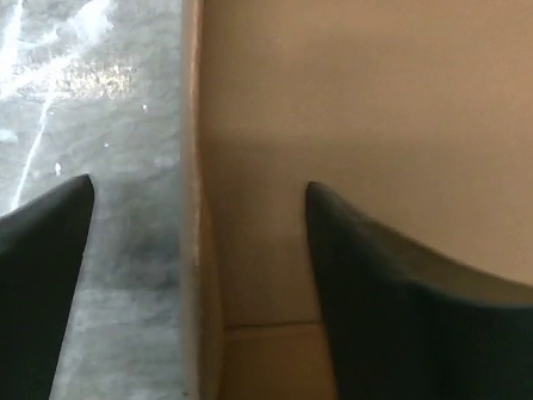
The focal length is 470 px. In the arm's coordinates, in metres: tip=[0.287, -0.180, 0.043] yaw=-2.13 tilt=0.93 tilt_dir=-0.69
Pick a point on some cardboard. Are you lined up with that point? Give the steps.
Cardboard: at (391, 11)
Where the gripper would land if lowered vertically: (187, 183)
Offset right in the picture ≈ 0.083 m
Offset up in the picture ≈ 0.071 m
Picture right, in the arm's axes = (cos(yaw), sin(yaw)) = (cos(-2.13), sin(-2.13)) = (-0.531, -0.848)
Picture up, in the arm's axes = (-sin(yaw), cos(yaw)) = (0.848, -0.531)
Move = offset right × picture right + offset up × picture up = 0.083 × (-0.531, -0.848) + 0.071 × (0.848, -0.531) = (0.016, -0.108) m
New position = tip + move = (0.287, -0.180) + (0.016, -0.108) = (0.303, -0.288) m
Distance to move = √(0.016² + (-0.108)²) = 0.109 m
Lined up (within 0.02 m)? 0.109 ≥ 0.02, so no
